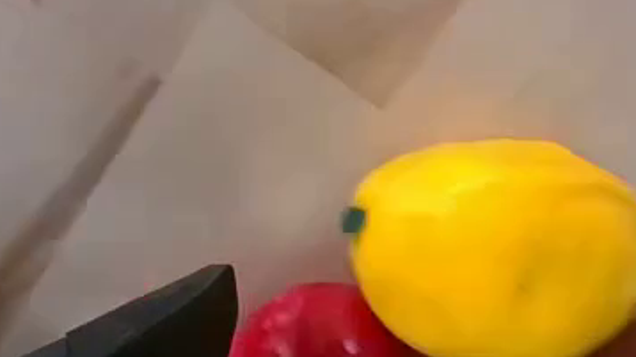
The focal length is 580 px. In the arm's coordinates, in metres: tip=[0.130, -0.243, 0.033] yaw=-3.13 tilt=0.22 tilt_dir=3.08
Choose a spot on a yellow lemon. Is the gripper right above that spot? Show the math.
Yellow lemon: pixel (500, 231)
Spot straight below the gripper: (449, 283)
Gap right in the image ≈ 0.009 m
Gap up in the image ≈ 0.011 m
Image right, in the arm's axes = (cos(yaw), sin(yaw)) = (cos(-3.13), sin(-3.13)) = (-1.000, -0.012)
Image up, in the arm's axes = (-sin(yaw), cos(yaw)) = (0.012, -1.000)
Move = gap right × image right + gap up × image up = 0.009 × (-1.000, -0.012) + 0.011 × (0.012, -1.000) = (-0.009, -0.011) m
Target = tip + move = (0.130, -0.243) + (-0.009, -0.011) = (0.121, -0.254) m
Distance to move = √((-0.009)² + (-0.011)²) = 0.014 m
Lined up (within 0.02 m)? 0.014 < 0.02, so yes
